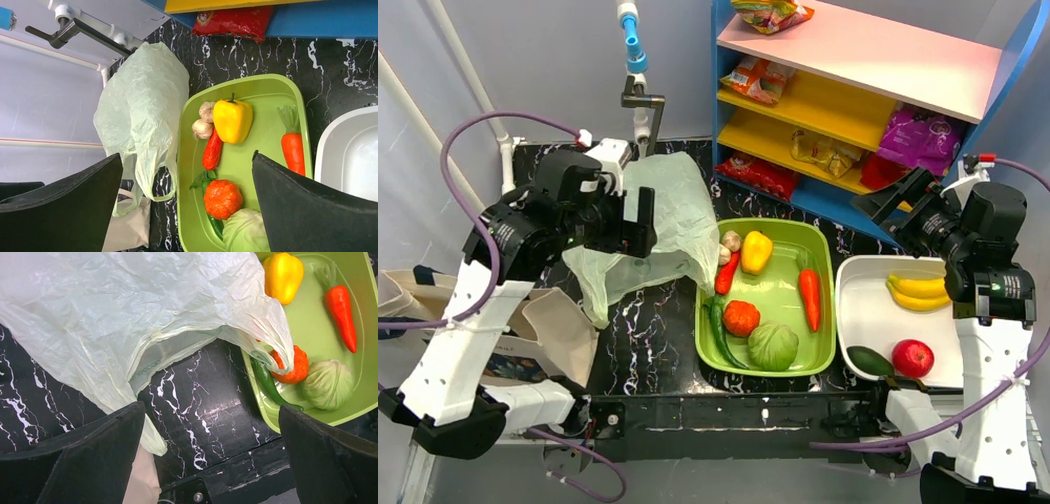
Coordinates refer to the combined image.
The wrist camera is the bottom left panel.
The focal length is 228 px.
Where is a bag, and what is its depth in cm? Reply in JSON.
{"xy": [127, 304], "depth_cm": 31.1}
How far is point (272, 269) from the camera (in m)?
0.41
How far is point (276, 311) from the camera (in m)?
0.30
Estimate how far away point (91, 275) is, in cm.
29.0
